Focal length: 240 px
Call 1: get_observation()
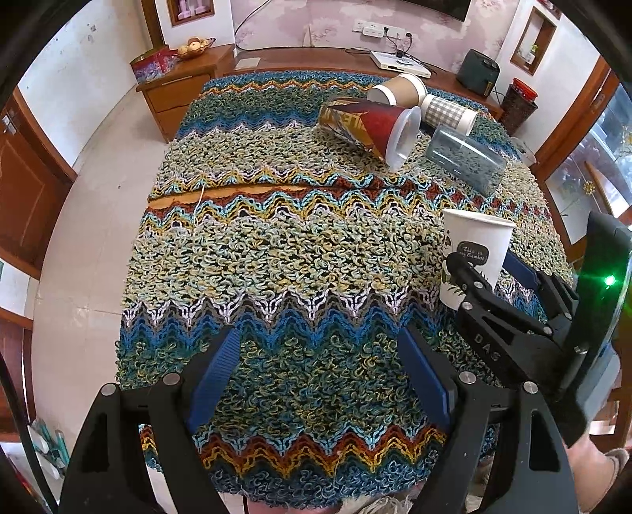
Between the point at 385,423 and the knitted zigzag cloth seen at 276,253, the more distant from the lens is the knitted zigzag cloth seen at 276,253.
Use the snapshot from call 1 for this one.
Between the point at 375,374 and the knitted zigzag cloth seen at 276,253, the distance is 0.15 metres.
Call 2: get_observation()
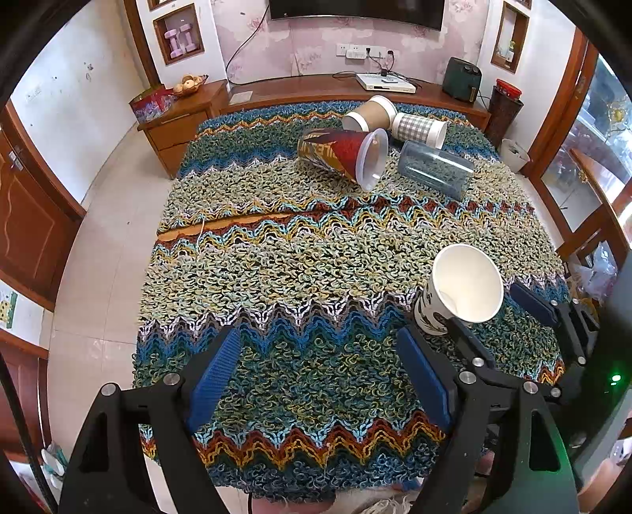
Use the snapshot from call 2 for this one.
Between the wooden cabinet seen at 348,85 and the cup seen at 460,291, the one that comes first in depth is the cup.
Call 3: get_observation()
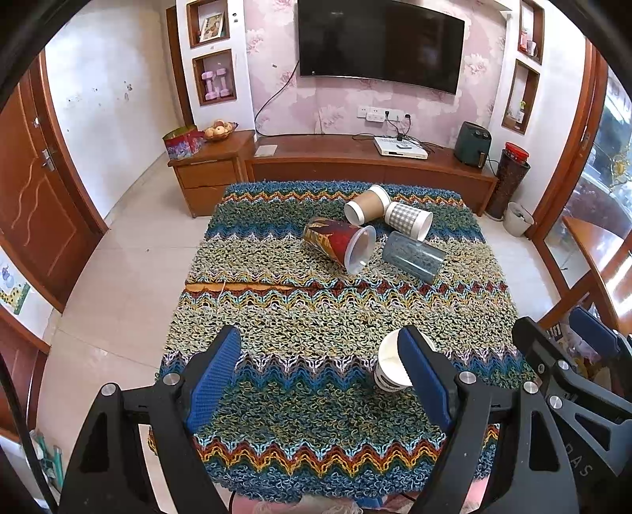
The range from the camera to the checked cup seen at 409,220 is 0.45 metres.
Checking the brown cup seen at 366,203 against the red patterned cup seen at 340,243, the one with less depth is the red patterned cup.
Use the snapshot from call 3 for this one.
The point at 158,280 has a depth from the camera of 1.22 metres.
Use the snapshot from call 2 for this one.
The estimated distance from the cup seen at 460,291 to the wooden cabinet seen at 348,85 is 1.45 metres.
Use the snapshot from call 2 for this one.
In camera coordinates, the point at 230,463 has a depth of 0.18 metres.
